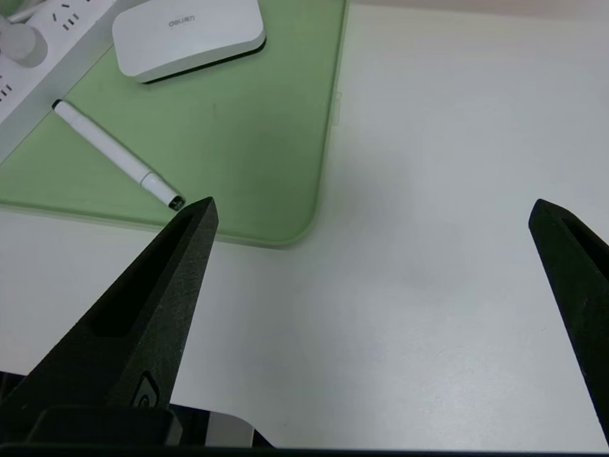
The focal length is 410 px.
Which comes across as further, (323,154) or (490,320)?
(323,154)

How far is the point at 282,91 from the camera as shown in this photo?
36.6 cm

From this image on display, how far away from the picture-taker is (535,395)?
304 mm

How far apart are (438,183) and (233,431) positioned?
10.69 inches

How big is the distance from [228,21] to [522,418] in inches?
15.66

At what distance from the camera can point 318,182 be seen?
351 mm

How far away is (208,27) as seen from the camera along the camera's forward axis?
1.146ft

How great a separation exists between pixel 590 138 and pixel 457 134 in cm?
10.8

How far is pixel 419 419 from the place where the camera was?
31.6 centimetres

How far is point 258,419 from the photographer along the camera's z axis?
0.337 meters

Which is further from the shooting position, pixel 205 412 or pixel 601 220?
pixel 205 412

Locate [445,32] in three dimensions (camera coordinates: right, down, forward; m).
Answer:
(0.123, -0.171, 0.351)

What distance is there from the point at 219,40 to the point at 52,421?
0.344 m

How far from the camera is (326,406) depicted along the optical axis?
33.0 cm

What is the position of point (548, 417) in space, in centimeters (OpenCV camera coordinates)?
(18.8, 14.6, 30.0)

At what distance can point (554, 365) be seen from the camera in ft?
0.997

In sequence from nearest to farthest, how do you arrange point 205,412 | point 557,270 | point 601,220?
point 557,270 → point 601,220 → point 205,412

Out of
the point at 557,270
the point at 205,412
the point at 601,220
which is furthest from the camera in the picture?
the point at 205,412

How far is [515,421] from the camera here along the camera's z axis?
0.304 metres

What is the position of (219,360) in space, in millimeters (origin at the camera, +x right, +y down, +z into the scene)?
(-70, 110, 348)

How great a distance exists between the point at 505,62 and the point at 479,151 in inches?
3.24

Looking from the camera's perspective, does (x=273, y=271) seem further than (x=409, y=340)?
Yes

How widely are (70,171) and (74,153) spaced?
0.055ft
